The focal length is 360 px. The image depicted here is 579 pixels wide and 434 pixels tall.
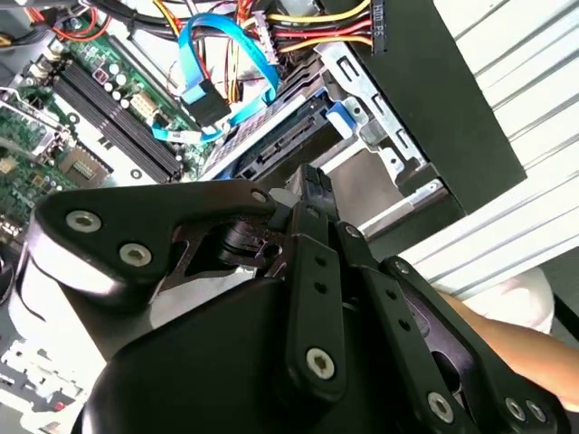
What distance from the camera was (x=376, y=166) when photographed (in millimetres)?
295

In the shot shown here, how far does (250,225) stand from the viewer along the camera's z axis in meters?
0.111

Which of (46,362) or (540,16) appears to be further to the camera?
(46,362)

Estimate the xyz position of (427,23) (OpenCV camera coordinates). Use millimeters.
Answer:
(60, -83, 152)

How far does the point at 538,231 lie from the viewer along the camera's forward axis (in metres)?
0.409

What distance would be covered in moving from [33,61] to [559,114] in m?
0.495

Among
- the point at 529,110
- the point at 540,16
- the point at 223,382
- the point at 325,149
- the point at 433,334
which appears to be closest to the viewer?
the point at 223,382

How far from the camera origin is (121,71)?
314 millimetres

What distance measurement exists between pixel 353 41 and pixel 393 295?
11.5 cm

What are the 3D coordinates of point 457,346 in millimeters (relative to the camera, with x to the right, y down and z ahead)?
(47, 36, 98)

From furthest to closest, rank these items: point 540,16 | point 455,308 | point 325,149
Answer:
point 455,308, point 540,16, point 325,149

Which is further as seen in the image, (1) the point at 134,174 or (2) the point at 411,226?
(1) the point at 134,174

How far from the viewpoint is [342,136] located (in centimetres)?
19.9

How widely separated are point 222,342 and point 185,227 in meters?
0.034

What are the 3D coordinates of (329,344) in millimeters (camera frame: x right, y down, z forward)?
(8, 25, 69)

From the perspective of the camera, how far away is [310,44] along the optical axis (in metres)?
0.161

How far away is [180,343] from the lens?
63 millimetres

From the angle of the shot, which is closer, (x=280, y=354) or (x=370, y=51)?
(x=280, y=354)

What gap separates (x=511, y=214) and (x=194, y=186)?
16.09 inches

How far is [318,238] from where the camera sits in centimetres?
10.9

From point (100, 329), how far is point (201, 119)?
9.8cm

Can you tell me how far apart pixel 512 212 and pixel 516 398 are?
37.4 cm

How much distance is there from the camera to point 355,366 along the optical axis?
77 millimetres
